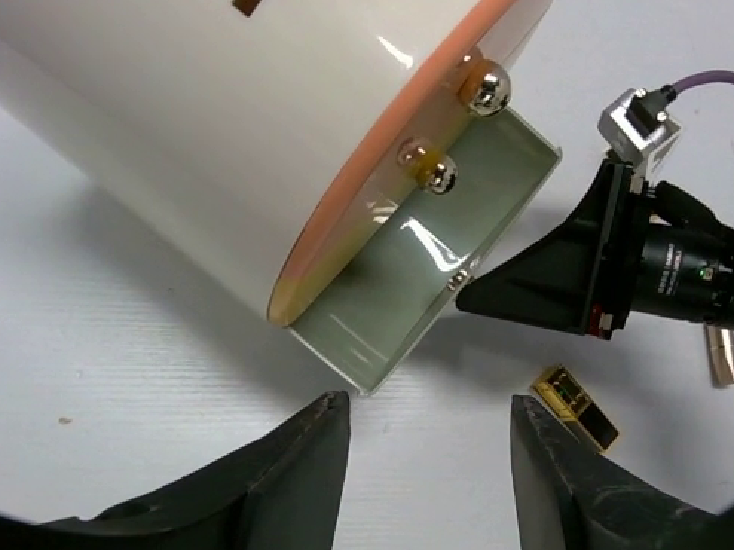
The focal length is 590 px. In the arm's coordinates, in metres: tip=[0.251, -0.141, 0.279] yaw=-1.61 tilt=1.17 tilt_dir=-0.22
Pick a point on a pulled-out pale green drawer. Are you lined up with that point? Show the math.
Pulled-out pale green drawer: at (415, 262)
Going straight down, the gripper lands at: (293, 458)
Error right in the image: about 0.055 m
Error up in the image: about 0.114 m
Image right, in the arm's axes = (cos(yaw), sin(yaw)) = (cos(-1.61), sin(-1.61)) = (-0.039, -0.999)
Image up, in the arm's axes = (-sin(yaw), cos(yaw)) = (0.999, -0.039)
Move = error right * image right + error up * image up = 0.055 * (-0.039, -0.999) + 0.114 * (0.999, -0.039) = (0.112, -0.059) m
Goal = tip + move = (0.251, -0.141) + (0.112, -0.059) = (0.363, -0.200) m
Length of the move = sqrt(0.112^2 + (-0.059)^2) = 0.127 m
Lined up (within 0.02 m)? 0.127 >= 0.02, so no
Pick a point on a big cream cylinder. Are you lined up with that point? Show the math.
Big cream cylinder: at (207, 113)
Going straight down, the gripper lands at: (293, 458)
Error right in the image: about -0.063 m
Error up in the image: about 0.102 m
Image right, in the arm's axes = (cos(yaw), sin(yaw)) = (cos(-1.61), sin(-1.61)) = (-0.039, -0.999)
Image up, in the arm's axes = (-sin(yaw), cos(yaw)) = (0.999, -0.039)
Move = error right * image right + error up * image up = -0.063 * (-0.039, -0.999) + 0.102 * (0.999, -0.039) = (0.104, 0.059) m
Goal = tip + move = (0.251, -0.141) + (0.104, 0.059) = (0.355, -0.082) m
Length of the move = sqrt(0.104^2 + 0.059^2) = 0.120 m
Lined up (within 0.02 m)? 0.120 >= 0.02, so no
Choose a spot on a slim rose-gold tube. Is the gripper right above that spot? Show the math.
Slim rose-gold tube: at (722, 356)
Going straight down, the gripper lands at: (293, 458)
Error right in the image: about 0.361 m
Error up in the image: about 0.094 m
Image right, in the arm's axes = (cos(yaw), sin(yaw)) = (cos(-1.61), sin(-1.61)) = (-0.039, -0.999)
Image up, in the arm's axes = (-sin(yaw), cos(yaw)) = (0.999, -0.039)
Move = error right * image right + error up * image up = 0.361 * (-0.039, -0.999) + 0.094 * (0.999, -0.039) = (0.080, -0.364) m
Goal = tip + move = (0.251, -0.141) + (0.080, -0.364) = (0.331, -0.505) m
Length of the move = sqrt(0.080^2 + (-0.364)^2) = 0.373 m
Lined up (within 0.02 m)? 0.373 >= 0.02, so no
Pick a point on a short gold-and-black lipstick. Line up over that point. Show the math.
Short gold-and-black lipstick: at (578, 411)
Going straight down, the gripper lands at: (293, 458)
Error right in the image: about 0.206 m
Error up in the image: about 0.038 m
Image right, in the arm's axes = (cos(yaw), sin(yaw)) = (cos(-1.61), sin(-1.61)) = (-0.039, -0.999)
Image up, in the arm's axes = (-sin(yaw), cos(yaw)) = (0.999, -0.039)
Move = error right * image right + error up * image up = 0.206 * (-0.039, -0.999) + 0.038 * (0.999, -0.039) = (0.030, -0.207) m
Goal = tip + move = (0.251, -0.141) + (0.030, -0.207) = (0.281, -0.348) m
Length of the move = sqrt(0.030^2 + (-0.207)^2) = 0.209 m
Lined up before moving (within 0.02 m)? 0.209 >= 0.02, so no
